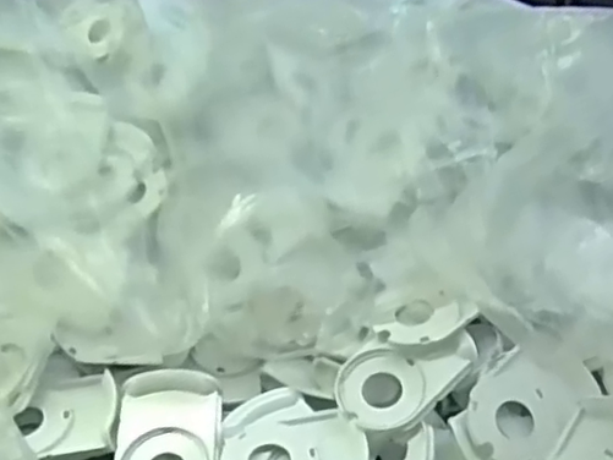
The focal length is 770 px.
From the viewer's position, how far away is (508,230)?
0.41 meters

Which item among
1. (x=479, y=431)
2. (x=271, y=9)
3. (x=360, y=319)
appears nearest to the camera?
(x=479, y=431)

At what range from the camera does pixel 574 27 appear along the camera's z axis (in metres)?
0.45

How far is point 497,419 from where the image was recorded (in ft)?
1.39

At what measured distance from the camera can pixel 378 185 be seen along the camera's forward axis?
0.52 metres

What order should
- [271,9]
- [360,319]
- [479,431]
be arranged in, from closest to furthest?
[479,431] < [360,319] < [271,9]

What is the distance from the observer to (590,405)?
42.0 cm

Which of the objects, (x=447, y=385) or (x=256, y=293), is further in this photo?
(x=256, y=293)

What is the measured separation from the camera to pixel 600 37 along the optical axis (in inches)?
17.85

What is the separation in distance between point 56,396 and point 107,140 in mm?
191

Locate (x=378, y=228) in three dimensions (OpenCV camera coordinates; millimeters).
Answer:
(50, -1, 522)

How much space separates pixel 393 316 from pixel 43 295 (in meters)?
0.22

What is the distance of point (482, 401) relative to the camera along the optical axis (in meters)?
0.42

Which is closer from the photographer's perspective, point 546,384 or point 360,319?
point 546,384

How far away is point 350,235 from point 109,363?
178 millimetres

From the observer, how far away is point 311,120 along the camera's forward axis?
2.025 ft

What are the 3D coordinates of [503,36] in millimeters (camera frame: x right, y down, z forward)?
(128, -125, 496)

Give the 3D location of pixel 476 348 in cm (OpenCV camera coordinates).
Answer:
(10.0, 7.0, 44.2)

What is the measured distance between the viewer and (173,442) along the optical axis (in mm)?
447

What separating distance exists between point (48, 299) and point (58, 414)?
7.8 cm

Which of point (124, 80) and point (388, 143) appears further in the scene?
point (124, 80)

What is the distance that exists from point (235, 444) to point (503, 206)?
20.0 cm

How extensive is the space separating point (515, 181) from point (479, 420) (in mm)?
133
